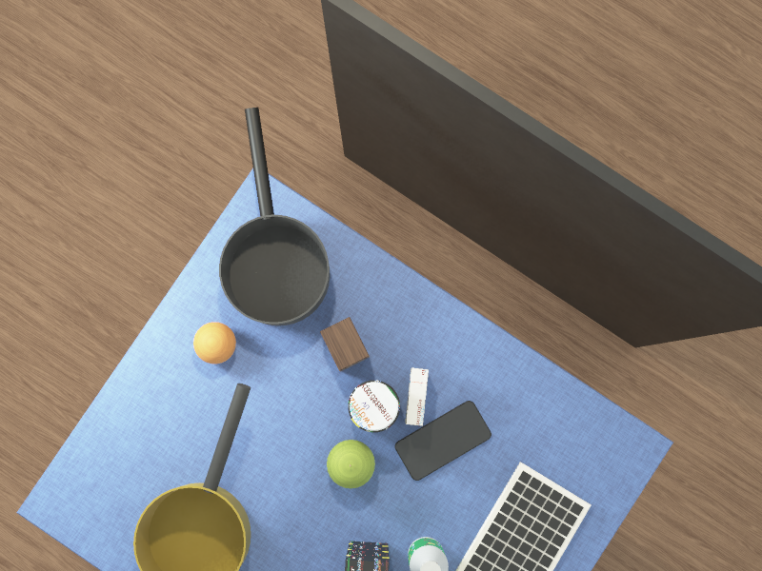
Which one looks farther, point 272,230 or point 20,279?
point 20,279

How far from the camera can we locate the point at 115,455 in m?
1.92

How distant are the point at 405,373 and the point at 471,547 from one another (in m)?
0.29

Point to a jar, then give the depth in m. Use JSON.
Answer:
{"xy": [373, 406], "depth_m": 1.821}

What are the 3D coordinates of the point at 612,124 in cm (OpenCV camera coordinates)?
(55.9, -38.9, 289.0)

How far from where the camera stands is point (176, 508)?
1.90 meters

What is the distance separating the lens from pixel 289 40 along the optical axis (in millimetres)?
2908

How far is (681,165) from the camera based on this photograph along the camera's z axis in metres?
2.88

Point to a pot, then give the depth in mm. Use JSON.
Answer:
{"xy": [198, 517], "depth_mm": 1902}

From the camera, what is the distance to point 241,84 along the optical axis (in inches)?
114.10

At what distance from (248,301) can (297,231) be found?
0.453 ft

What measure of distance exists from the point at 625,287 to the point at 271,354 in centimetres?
73.5

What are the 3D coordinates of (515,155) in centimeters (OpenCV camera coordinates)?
(21.0, -20.2, 186.5)

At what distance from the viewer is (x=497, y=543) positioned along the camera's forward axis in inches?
74.26

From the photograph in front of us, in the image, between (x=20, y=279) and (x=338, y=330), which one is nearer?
(x=338, y=330)

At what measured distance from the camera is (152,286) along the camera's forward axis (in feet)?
9.37

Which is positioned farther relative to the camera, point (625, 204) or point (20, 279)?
point (20, 279)

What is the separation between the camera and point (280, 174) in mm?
2879

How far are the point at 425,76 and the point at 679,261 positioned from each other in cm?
48.4
